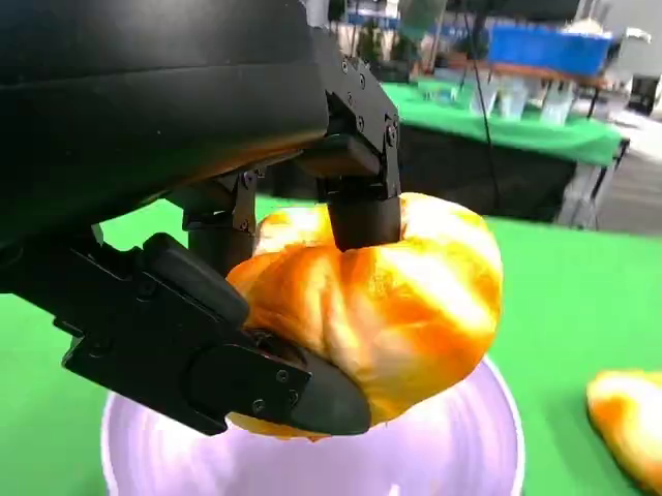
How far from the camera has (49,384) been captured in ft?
0.728

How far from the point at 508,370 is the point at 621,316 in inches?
6.19

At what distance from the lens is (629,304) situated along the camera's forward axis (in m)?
0.378

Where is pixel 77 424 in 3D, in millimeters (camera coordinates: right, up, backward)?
(-129, -88, -201)

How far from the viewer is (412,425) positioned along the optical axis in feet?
0.715

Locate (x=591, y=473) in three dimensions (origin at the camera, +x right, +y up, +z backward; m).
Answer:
(0.130, -0.115, -0.205)

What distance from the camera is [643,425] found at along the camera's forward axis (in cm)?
19.7

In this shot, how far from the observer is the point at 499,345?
29.9 centimetres

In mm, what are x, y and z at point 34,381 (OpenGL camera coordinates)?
(-167, -74, -223)

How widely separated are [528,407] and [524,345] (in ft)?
0.224

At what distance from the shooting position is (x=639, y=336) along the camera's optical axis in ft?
1.077

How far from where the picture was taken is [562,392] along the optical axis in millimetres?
259

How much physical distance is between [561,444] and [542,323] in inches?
5.15

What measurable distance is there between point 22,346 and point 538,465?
0.304 metres

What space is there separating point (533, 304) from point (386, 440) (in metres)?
0.220

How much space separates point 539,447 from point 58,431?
24.6cm

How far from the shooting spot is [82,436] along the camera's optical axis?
19.5 centimetres

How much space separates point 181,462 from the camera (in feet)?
0.608
